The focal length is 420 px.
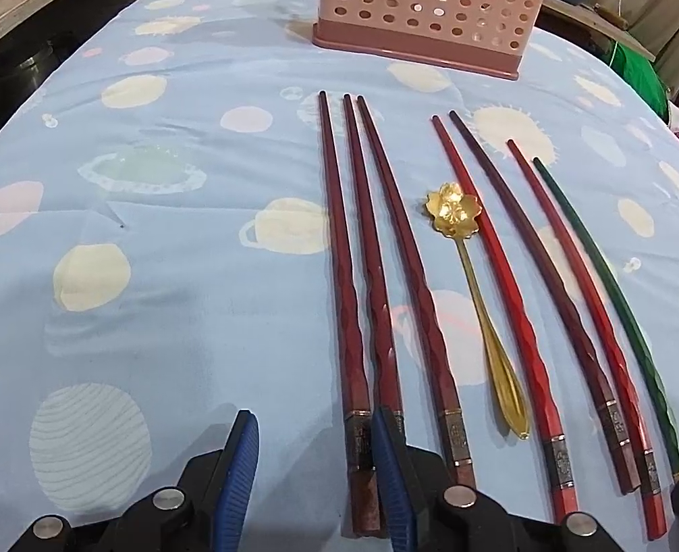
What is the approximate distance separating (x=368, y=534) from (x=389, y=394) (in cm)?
4.8

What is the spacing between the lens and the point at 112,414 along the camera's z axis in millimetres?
118

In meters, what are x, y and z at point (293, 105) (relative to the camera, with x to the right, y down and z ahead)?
(-0.027, -0.104, 0.237)

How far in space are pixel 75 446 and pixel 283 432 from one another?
72 mm

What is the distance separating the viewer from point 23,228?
158 mm

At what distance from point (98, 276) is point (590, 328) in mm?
219

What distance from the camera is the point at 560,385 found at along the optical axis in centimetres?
14.9

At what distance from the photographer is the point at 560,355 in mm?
157

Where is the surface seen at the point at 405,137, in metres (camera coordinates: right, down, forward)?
(0.039, -0.081, 0.231)

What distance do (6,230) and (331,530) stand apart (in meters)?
0.198

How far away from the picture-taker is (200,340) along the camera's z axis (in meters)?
0.140

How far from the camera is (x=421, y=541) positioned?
0.066 metres

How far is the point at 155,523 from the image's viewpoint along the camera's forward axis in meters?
0.063

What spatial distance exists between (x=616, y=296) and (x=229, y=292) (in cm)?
18.9

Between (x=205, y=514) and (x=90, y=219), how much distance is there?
0.491 feet

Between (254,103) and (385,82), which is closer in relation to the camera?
(254,103)

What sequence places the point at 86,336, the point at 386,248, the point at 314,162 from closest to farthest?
1. the point at 86,336
2. the point at 386,248
3. the point at 314,162

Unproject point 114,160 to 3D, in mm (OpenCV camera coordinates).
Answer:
(-117, -64, 191)

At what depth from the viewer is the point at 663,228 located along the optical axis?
0.762 ft

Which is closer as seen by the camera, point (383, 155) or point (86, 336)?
point (86, 336)

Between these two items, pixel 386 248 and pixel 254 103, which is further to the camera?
pixel 254 103

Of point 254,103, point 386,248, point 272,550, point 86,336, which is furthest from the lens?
point 254,103

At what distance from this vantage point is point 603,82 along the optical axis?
16.03 inches
